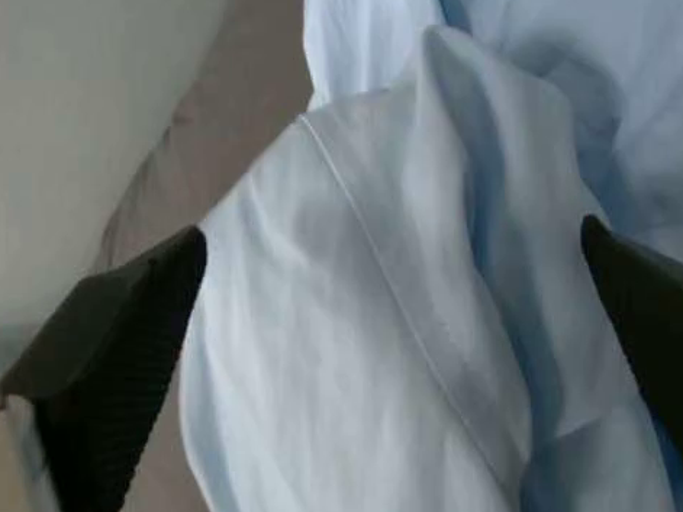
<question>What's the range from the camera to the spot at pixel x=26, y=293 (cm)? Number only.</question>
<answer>97.4</answer>
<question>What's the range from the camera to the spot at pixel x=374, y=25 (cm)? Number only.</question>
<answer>22.9</answer>
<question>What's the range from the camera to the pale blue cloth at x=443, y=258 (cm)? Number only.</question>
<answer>13.8</answer>
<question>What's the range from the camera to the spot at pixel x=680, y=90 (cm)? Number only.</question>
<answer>13.1</answer>
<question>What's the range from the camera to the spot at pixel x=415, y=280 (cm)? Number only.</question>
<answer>14.0</answer>
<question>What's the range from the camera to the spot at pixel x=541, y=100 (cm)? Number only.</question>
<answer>15.1</answer>
